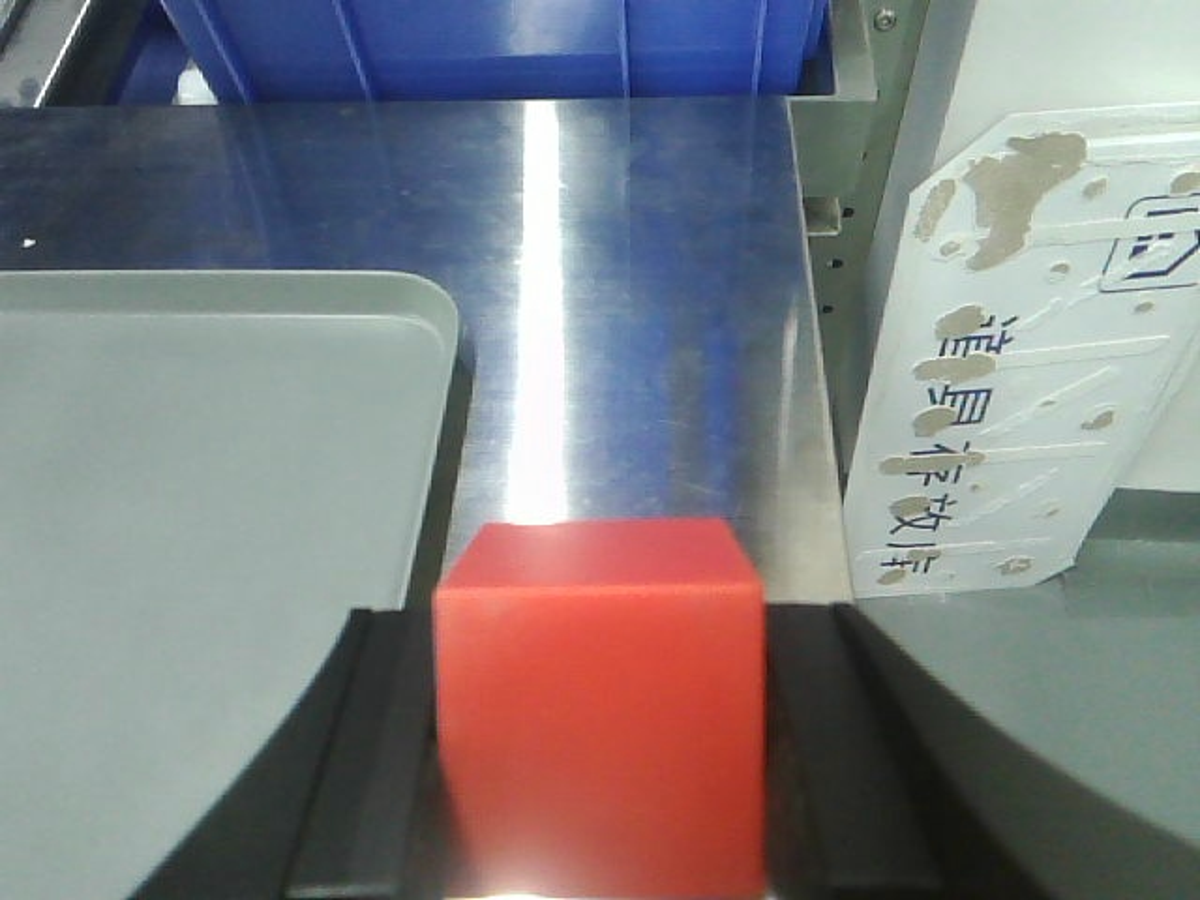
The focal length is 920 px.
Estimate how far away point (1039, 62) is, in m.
0.66
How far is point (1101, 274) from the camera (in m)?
0.78
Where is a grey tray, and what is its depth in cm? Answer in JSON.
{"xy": [218, 435], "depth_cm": 34.1}
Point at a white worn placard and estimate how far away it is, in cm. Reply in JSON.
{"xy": [1039, 342], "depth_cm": 83.9}
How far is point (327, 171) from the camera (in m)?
0.45
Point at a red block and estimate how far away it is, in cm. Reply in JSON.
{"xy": [602, 642], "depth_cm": 9.2}
